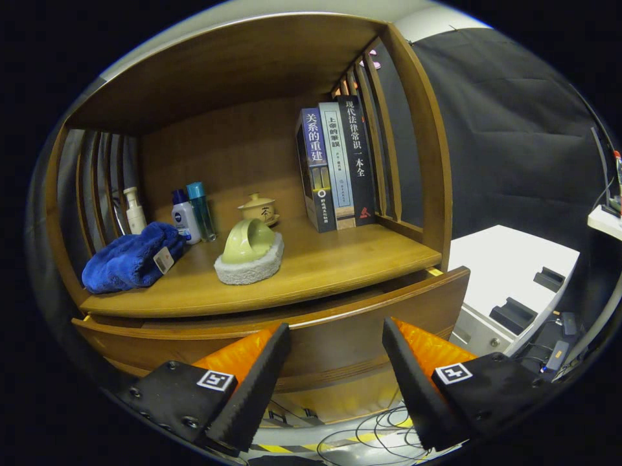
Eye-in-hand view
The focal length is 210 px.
Camera-to-small lidded teacup seen at column 258, row 208 range?
=> ~43.2 cm
Give me the direct distance from the white table seen at column 508, row 266 to the pale green cup seen at column 248, row 241.
=> ~54.6 cm
Along the optical axis, what's the offset from the pale green cup seen at column 248, row 241 to the white table seen at column 508, row 266?
=> ~10.4 cm
depth from camera for the surface at column 459, row 118
=> ~77.7 cm
What's the range from the camera to the surface at column 279, row 197?
=> ~53.1 cm
